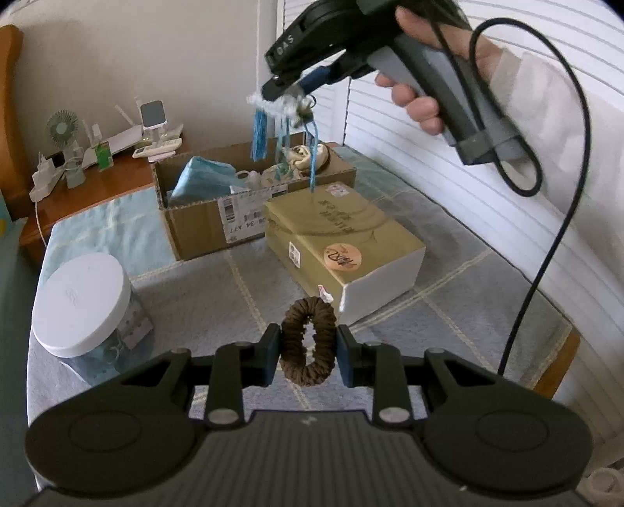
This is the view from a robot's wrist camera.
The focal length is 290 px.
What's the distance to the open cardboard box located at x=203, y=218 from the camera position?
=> 10.7 inches
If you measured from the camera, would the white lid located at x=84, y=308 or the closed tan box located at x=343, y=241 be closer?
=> The white lid
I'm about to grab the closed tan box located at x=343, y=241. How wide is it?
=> 5.8 inches
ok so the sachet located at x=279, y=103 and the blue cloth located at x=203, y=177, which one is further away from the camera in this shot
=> The blue cloth
